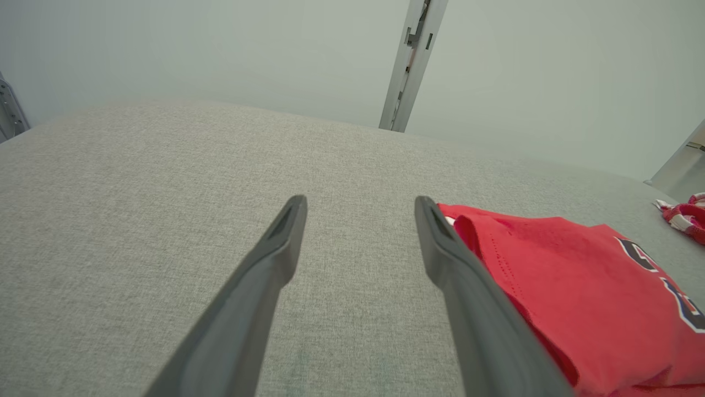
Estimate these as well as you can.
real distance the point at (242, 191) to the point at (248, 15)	511 millimeters
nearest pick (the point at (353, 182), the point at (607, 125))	the point at (353, 182)
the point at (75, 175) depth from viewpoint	230 millimeters
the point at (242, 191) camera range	249 millimeters
